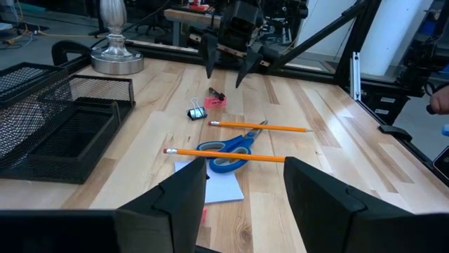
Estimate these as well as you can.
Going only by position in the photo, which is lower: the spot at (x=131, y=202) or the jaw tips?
the spot at (x=131, y=202)
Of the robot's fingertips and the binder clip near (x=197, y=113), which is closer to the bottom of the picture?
the robot's fingertips
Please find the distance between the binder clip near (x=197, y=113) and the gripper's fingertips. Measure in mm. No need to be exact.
~330 millimetres
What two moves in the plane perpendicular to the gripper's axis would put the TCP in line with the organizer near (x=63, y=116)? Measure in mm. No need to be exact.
234 millimetres left and 34 millimetres down
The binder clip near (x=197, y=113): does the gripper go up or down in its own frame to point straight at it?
down
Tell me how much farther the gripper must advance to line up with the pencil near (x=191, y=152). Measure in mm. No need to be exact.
~191 millimetres
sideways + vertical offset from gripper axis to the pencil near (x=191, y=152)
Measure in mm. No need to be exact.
59 millimetres left and 83 millimetres down
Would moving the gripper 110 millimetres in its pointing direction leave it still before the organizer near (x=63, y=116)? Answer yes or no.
yes
